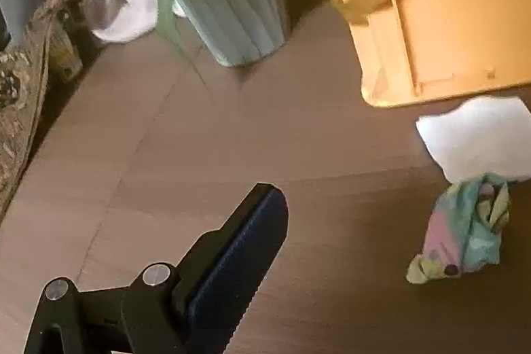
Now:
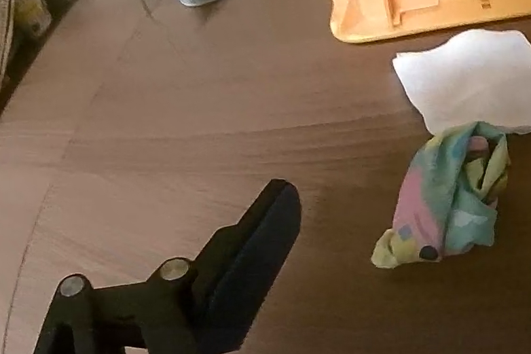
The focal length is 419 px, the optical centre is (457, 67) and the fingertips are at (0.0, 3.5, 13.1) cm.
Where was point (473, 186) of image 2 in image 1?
[483, 219]
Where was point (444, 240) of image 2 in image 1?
[463, 260]
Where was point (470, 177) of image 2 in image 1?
[481, 212]
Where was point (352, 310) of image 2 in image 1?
[390, 317]
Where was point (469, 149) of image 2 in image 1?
[480, 193]
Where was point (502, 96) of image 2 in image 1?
[505, 152]
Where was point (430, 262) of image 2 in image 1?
[452, 278]
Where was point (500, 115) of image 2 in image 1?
[504, 167]
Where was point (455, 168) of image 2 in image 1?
[470, 207]
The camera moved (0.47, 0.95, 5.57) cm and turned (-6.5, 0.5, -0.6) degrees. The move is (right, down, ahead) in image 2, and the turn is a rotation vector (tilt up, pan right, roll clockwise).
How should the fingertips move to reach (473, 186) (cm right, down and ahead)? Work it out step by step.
Match in image 1: (483, 219)
Lens distortion: too large to triangulate
Depth ~ 14.7 cm
Right of the camera = (x - centre x) * depth / focal length = (473 - 457) * 14.7 / 419 = 0.6 cm
Down from the camera = (y - centre y) * depth / focal length = (186 - 67) * 14.7 / 419 = 4.2 cm
Offset = (right, down, depth) - fingertips = (0.6, 4.2, 14.7) - (0.0, 3.5, 13.1) = (0.6, 0.7, 1.6) cm
Between the fingers? maybe
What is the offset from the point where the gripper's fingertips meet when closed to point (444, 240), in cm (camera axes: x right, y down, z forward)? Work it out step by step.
Match in image 1: (463, 260)
Lens distortion: too large to triangulate
Depth ~ 14.2 cm
Right of the camera ~ -0.5 cm
Down from the camera ~ 6.2 cm
Offset = (right, down, depth) - fingertips = (-0.5, 6.2, 14.2) - (0.0, 3.5, 13.1) = (-0.5, 2.7, 1.1) cm
Between the fingers? no
